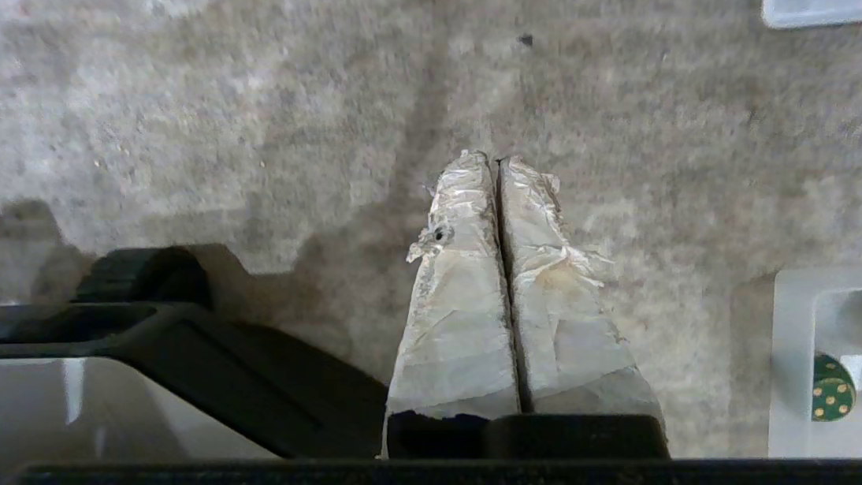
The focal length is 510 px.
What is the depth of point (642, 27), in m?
0.459
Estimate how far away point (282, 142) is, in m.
0.508
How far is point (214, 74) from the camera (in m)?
0.498
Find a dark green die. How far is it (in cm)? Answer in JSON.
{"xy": [833, 387], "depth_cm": 46.7}
